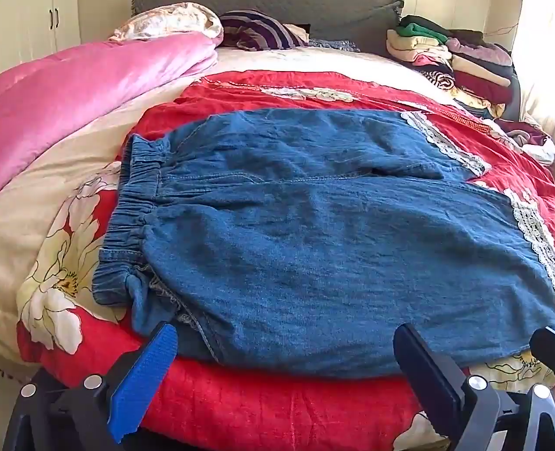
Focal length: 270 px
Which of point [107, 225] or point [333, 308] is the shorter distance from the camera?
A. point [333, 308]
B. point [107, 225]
A
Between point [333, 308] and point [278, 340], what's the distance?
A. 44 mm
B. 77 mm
A
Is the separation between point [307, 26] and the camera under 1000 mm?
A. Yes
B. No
B
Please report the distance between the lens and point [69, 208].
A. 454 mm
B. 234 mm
B
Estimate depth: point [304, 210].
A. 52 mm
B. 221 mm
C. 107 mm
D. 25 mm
B
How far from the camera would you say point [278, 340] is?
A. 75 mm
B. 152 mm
B
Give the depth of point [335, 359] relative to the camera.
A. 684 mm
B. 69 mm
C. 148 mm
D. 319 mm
C
